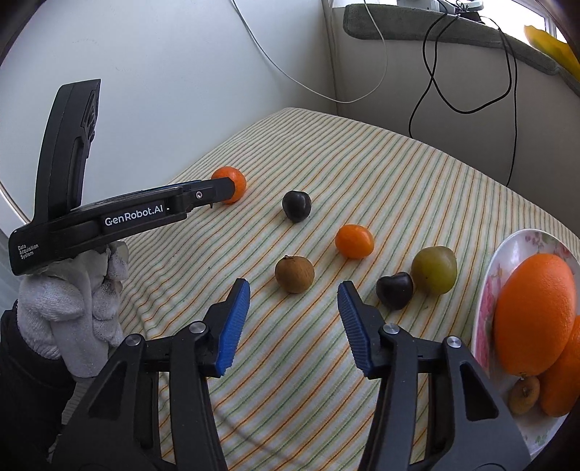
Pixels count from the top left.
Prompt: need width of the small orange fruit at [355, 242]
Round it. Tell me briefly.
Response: My estimate is 3 cm.

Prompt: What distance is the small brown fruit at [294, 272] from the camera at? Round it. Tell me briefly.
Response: Approximately 14 cm.

